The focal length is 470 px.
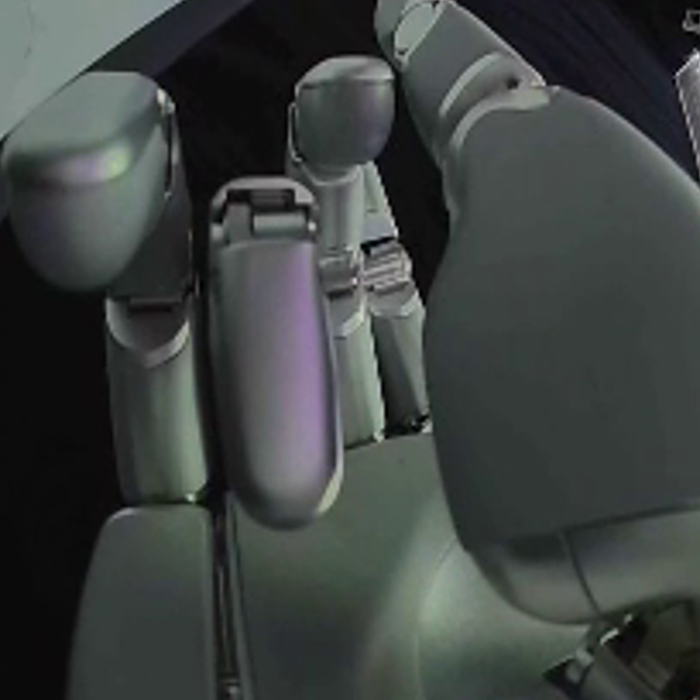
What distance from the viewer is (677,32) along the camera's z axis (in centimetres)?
196.4

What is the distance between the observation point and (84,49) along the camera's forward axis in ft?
0.747

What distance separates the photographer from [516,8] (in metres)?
1.520

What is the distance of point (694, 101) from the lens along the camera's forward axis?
75.66 inches

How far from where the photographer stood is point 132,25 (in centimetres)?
25.6

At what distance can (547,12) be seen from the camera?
1657 mm

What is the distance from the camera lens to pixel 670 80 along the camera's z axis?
2.232 meters

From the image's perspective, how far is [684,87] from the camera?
204.6 centimetres
